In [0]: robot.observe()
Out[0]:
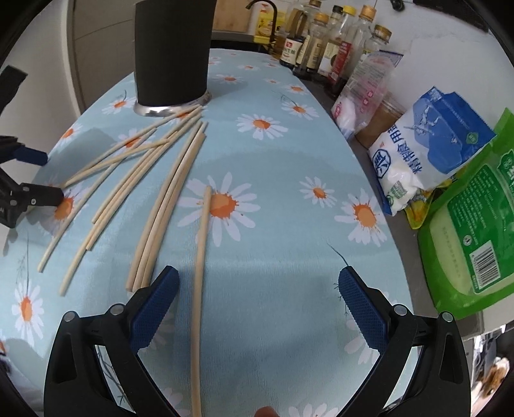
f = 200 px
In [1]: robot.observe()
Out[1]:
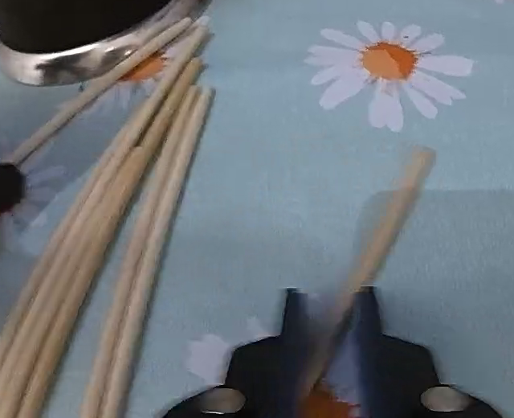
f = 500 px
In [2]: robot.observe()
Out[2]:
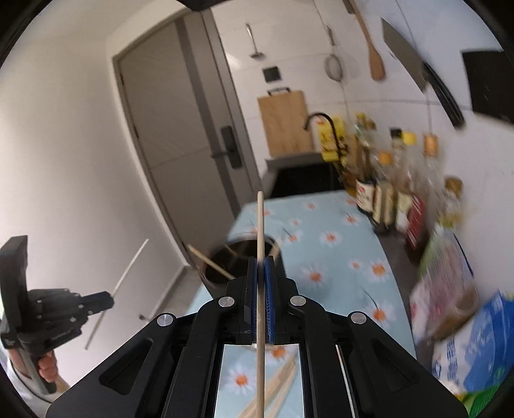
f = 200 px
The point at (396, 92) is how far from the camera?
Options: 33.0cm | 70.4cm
33.0cm
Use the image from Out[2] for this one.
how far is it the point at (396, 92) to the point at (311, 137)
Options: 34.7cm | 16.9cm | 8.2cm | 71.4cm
71.4cm
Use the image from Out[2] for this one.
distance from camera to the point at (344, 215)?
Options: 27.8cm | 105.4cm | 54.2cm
54.2cm
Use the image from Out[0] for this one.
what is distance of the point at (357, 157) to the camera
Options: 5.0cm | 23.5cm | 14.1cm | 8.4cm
23.5cm
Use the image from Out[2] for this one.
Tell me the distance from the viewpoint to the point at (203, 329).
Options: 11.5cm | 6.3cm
6.3cm
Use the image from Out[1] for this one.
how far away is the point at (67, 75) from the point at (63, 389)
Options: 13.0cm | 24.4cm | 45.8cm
13.0cm
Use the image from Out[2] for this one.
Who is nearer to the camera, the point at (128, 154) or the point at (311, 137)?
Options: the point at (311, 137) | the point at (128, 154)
the point at (311, 137)
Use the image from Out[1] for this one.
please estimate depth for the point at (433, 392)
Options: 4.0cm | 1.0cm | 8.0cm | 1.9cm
8.0cm
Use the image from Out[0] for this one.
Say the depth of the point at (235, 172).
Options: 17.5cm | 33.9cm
17.5cm
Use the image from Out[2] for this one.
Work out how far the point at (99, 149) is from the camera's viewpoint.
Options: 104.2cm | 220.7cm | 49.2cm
104.2cm
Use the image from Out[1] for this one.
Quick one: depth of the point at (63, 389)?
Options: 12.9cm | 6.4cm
12.9cm
